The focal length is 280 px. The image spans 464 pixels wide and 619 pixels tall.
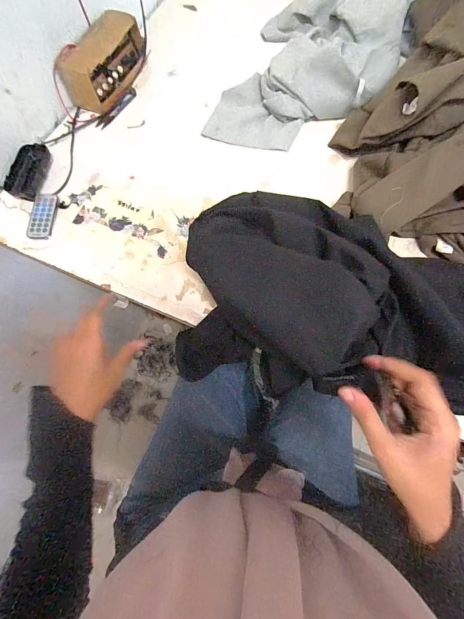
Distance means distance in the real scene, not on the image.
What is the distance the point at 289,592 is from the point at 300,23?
34.48 inches

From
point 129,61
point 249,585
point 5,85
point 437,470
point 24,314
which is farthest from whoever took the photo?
point 24,314

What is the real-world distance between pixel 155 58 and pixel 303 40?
0.30 meters

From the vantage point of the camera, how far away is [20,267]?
594mm

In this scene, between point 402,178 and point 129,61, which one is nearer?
point 402,178

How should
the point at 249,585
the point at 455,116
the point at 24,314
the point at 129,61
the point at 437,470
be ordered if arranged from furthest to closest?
1. the point at 24,314
2. the point at 129,61
3. the point at 455,116
4. the point at 437,470
5. the point at 249,585

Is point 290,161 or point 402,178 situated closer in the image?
point 402,178

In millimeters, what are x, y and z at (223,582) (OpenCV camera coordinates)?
(-6, 182, 188)

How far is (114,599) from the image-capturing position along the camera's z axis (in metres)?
0.18

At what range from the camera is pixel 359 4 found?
512 millimetres

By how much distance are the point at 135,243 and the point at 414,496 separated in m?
0.47

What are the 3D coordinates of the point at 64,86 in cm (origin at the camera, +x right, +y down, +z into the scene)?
(-31.4, -41.9, 51.1)

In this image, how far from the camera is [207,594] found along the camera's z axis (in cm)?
17.7

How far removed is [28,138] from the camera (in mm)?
498

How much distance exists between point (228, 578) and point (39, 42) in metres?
0.76

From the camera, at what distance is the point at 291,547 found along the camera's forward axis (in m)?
0.24

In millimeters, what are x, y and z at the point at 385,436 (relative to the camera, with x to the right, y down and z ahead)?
(131, 109, 241)

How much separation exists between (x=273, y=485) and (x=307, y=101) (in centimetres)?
64.0

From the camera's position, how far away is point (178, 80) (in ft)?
1.81

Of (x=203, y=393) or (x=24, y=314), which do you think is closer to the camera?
(x=203, y=393)

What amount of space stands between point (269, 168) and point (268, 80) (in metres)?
0.16

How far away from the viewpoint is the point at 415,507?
238 millimetres

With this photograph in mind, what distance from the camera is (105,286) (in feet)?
1.41
